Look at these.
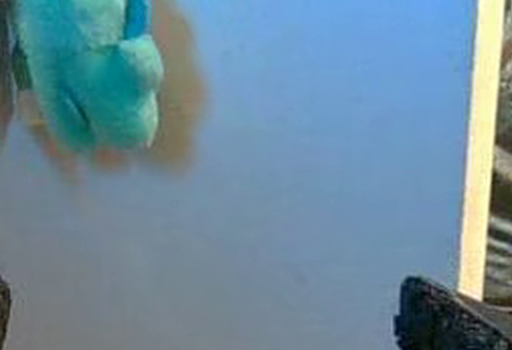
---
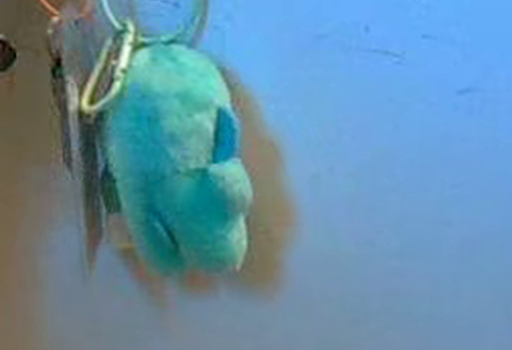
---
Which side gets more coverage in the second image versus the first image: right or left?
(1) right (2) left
(2)
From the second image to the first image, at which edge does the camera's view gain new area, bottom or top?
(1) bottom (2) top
(1)
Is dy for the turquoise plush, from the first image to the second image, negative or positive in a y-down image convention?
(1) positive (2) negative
(1)
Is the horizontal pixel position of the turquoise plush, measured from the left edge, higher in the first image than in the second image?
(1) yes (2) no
(2)
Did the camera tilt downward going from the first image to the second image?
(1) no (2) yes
(1)
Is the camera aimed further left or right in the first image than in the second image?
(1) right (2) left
(1)
